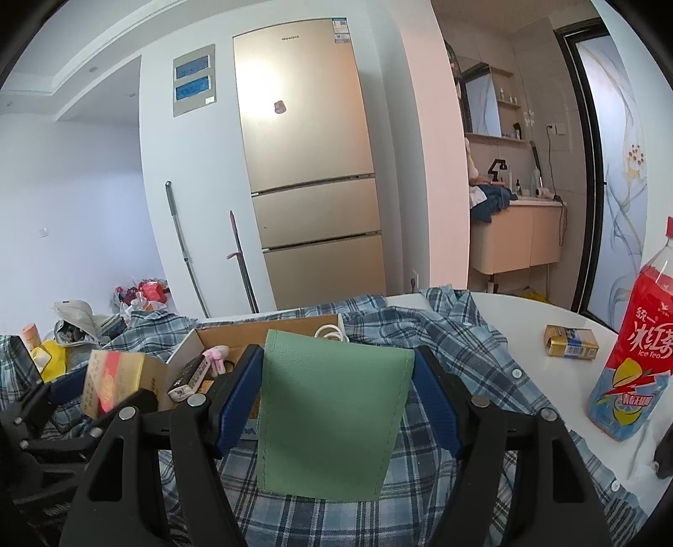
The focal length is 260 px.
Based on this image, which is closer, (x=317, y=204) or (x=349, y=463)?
(x=349, y=463)

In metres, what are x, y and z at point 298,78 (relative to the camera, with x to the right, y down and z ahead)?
(-0.154, -0.843, 0.826)

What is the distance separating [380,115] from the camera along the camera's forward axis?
1356 mm

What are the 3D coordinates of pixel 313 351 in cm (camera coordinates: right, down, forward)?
(-1.0, 3.1, 11.2)

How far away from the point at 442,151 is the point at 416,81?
1.223 ft

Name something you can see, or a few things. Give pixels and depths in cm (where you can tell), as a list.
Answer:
- white cable (332, 332)
- green leather pouch (332, 420): 10.8 cm
- red ice tea bottle (631, 358)
- blue plaid shirt (462, 358): 24.5 cm
- white round table (525, 311): 36.4 cm
- box (261, 332)

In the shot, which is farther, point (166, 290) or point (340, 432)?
point (166, 290)

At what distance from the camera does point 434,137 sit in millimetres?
1013

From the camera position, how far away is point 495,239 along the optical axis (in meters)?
1.19

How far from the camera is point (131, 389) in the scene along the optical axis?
4.24 inches

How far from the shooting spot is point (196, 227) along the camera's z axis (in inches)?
59.64

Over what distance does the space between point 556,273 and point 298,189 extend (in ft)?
6.34

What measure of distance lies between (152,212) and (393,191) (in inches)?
65.36

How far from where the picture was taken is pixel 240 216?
1517 mm

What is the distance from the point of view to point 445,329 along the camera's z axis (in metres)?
0.29

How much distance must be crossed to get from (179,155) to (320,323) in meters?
1.64

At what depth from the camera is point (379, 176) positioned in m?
1.50

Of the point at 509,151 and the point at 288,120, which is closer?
the point at 288,120
